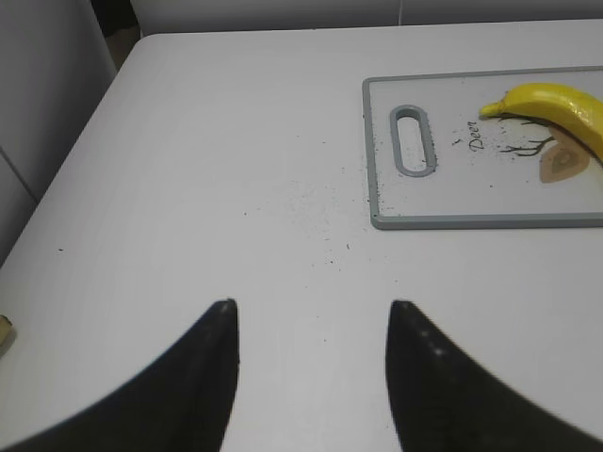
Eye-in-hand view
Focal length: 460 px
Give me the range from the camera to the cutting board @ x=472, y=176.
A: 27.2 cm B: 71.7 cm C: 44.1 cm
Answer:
C
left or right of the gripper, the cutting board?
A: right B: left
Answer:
A
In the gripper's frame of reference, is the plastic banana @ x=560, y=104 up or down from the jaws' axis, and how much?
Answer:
Up: 1.2 cm
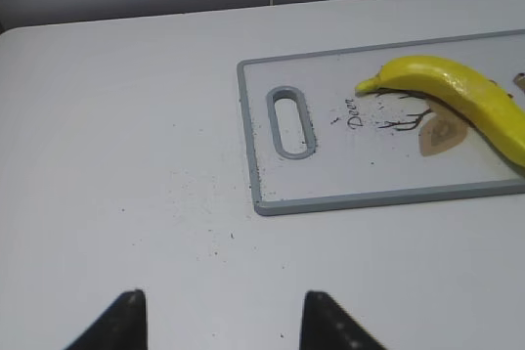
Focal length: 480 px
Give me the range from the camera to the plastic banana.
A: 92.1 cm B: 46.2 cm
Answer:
B
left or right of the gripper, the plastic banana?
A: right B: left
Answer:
A
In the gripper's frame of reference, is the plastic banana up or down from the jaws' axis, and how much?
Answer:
Up: 1.8 cm
